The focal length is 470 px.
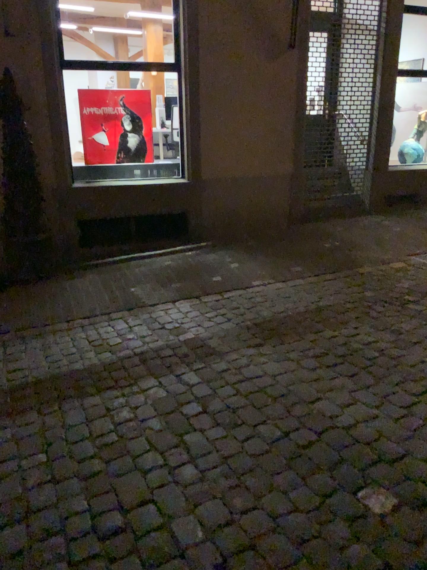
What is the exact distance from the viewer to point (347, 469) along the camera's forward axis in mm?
2049

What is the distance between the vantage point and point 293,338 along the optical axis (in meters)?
3.50

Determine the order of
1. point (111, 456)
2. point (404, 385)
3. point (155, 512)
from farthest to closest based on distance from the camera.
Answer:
point (404, 385)
point (111, 456)
point (155, 512)

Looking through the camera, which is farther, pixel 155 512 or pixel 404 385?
pixel 404 385

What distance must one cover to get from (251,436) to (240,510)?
506 millimetres

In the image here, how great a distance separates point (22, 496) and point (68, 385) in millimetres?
1041

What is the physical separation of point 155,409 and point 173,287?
232 cm

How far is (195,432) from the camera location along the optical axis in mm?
2434

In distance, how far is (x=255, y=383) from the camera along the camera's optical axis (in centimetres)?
288

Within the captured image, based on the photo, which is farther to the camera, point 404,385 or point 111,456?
point 404,385

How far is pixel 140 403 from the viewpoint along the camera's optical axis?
9.09ft

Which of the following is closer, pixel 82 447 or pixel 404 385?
pixel 82 447

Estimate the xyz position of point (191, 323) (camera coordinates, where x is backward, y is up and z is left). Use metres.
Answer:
(-3.97, -0.37, 0.18)

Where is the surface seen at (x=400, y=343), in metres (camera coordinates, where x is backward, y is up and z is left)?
(-3.24, -0.44, -1.29)

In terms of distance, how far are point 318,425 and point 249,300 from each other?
207 cm

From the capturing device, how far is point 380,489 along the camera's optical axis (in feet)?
6.30

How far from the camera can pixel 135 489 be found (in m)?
2.04

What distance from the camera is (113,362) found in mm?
3352

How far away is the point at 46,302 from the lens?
4.69 metres

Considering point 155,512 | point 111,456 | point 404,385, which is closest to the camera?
point 155,512

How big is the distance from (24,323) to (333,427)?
9.87 ft

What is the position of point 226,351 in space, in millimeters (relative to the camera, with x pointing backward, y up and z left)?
(-3365, -520, -102)

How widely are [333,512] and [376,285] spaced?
2980 mm
